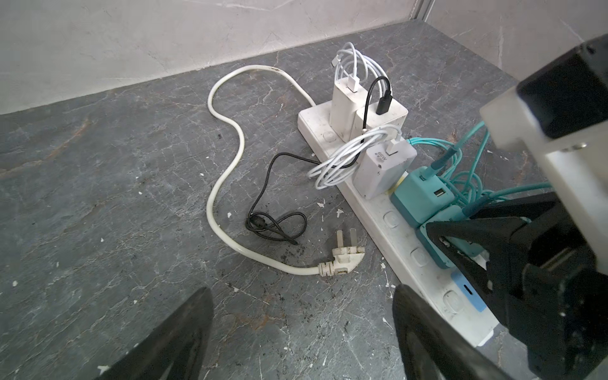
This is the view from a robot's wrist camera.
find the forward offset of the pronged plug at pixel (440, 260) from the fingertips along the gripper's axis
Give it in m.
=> Around 0.082 metres to go.
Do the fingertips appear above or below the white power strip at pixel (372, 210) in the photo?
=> The fingertips appear below the white power strip at pixel (372, 210) in the photo.
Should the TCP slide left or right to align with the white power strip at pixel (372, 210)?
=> Should be right.
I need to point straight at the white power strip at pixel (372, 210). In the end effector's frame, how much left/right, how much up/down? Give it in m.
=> You'd move 0.076 metres to the right and 0.045 metres down.
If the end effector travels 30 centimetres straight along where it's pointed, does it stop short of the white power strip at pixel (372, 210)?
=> No
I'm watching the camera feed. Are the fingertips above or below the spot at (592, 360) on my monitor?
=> The fingertips appear above the spot at (592, 360) in the image.
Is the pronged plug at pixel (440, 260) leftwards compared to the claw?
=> No
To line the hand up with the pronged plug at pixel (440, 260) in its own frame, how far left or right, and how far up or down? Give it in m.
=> To line the gripper up with the pronged plug at pixel (440, 260) in its own frame, it should move 0.127 metres to the right and 0.062 metres down.
